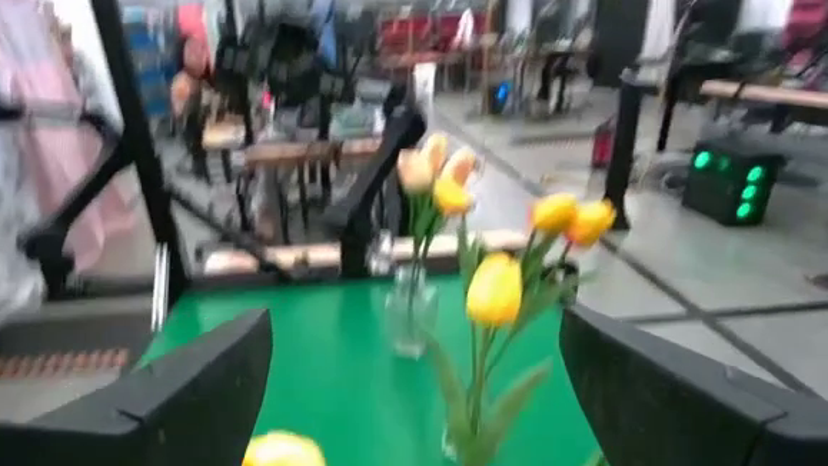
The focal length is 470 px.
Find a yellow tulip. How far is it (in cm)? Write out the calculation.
Pixel: (495, 286)
Opposite edges: (469, 289), (522, 289)
Span in the image = 522 − 469 = 53 px
Real span ≈ 3.3 cm
Depth = focal length × real span / span in the image = 470 × 3.3 / 53 = 29.3 cm
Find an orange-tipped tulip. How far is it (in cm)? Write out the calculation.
Pixel: (594, 219)
Opposite edges: (570, 241), (609, 203)
Span in the image = √((609 − 570)² + (241 − 203)²) = 54 px
Real span ≈ 4.6 cm
Depth = focal length × real span / span in the image = 470 × 4.6 / 54 = 40.0 cm
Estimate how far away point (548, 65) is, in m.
5.291
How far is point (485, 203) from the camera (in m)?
3.514
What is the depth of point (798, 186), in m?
2.981
